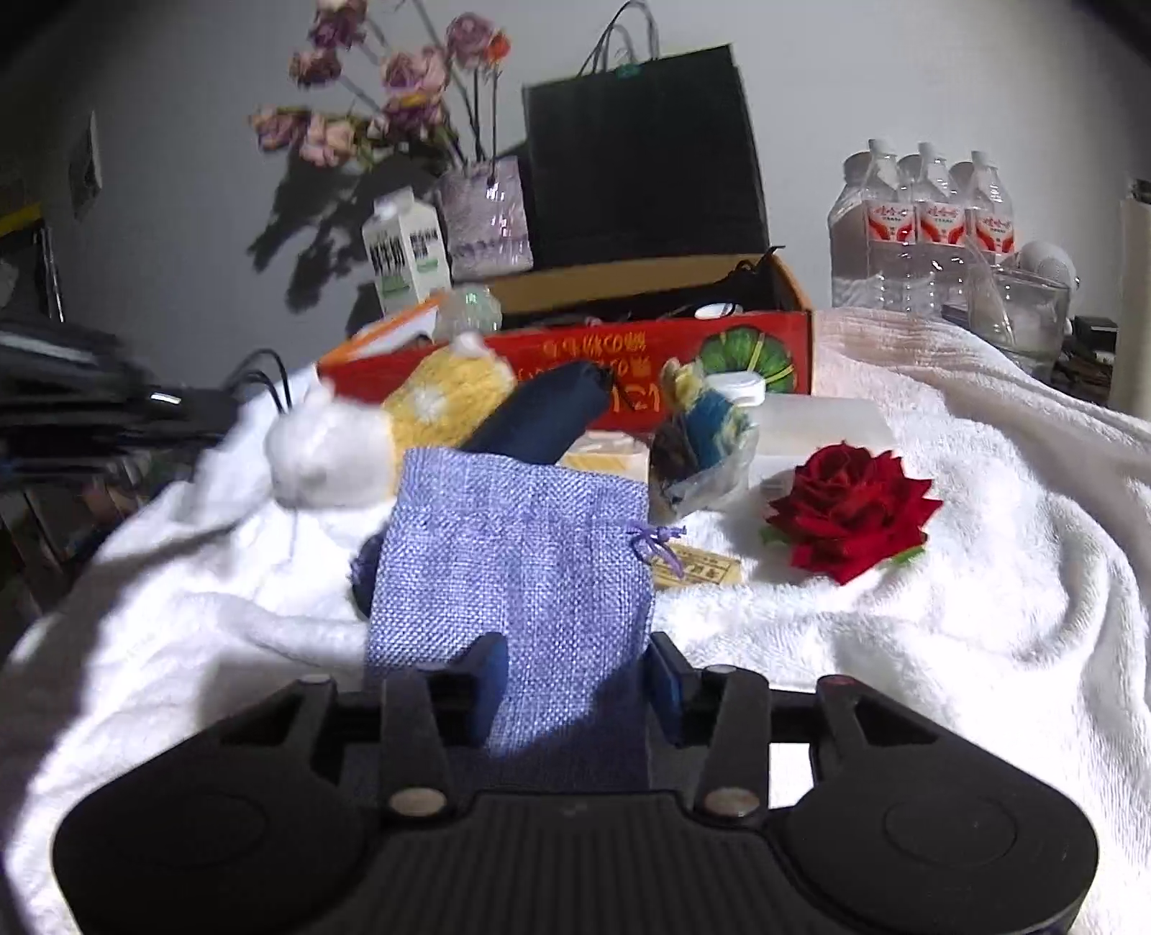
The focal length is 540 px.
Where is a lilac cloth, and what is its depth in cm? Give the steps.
Position in the image: (525, 553)
Opposite edges: (371, 615), (648, 624)
Size in pixels = √((648 - 371)² + (624 - 615)²) = 277 px
Real size ≈ 7.2 cm
Depth = focal length · real size / size in pixels = 540 · 7.2 / 277 = 14.0 cm
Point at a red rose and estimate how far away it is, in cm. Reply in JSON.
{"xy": [853, 511], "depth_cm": 15.8}
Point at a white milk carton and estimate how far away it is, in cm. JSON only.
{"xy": [401, 235], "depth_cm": 54.8}
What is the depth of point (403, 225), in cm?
54.7
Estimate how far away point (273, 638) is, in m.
0.204
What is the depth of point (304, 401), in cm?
24.4
